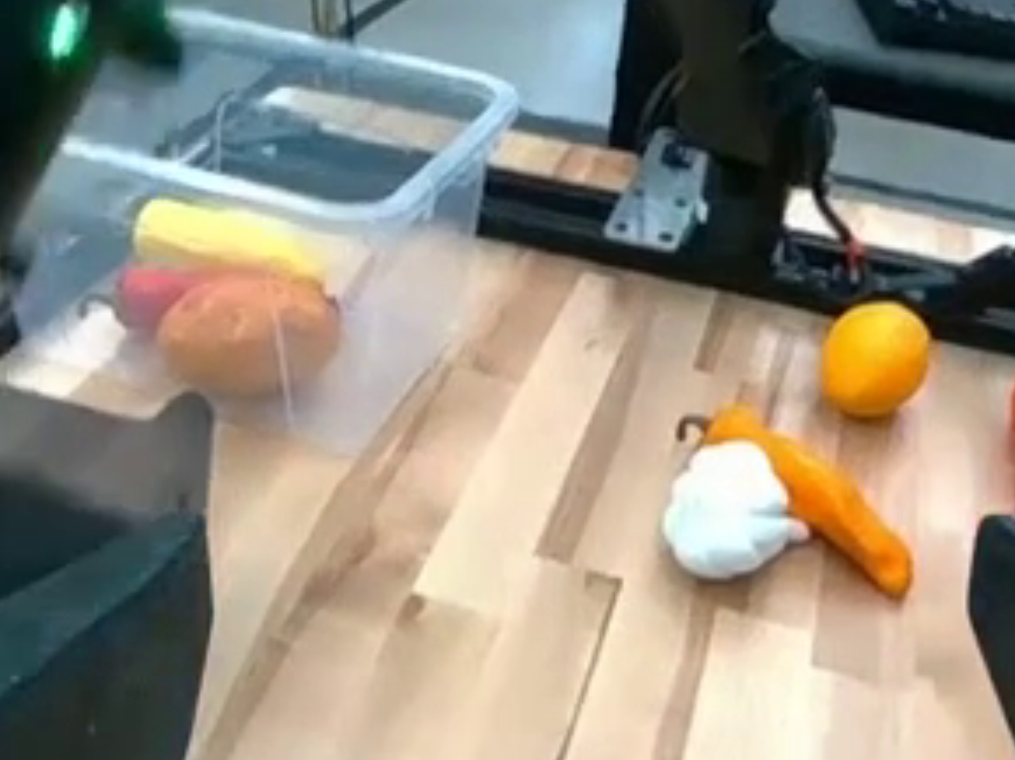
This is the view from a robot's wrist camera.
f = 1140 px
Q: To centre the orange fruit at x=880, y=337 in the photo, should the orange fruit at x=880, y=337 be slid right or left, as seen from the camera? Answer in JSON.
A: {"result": "left"}
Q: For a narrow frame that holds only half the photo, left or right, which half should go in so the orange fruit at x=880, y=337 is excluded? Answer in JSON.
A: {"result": "left"}
